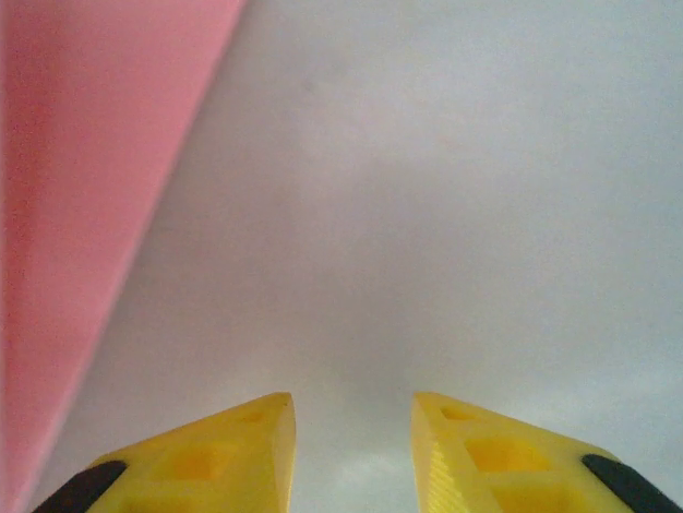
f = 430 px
Of the spot at (x=290, y=464) and the spot at (x=340, y=419), the camera is farther from the spot at (x=340, y=419).
Between the spot at (x=591, y=67) and the spot at (x=19, y=273), the nearer to the camera turns out to be the spot at (x=591, y=67).
The direct distance between the spot at (x=21, y=12) and the spot at (x=369, y=337) works out to 127 mm.
The distance of the spot at (x=290, y=464) from the spot at (x=19, y=273) is about 98 mm.
The spot at (x=21, y=12) lies at roughly 114 mm from the camera.
The spot at (x=340, y=419) and the spot at (x=387, y=299) sit about 36 mm from each other.
The distance between the camera and the spot at (x=387, y=299) comes out to 112 mm.
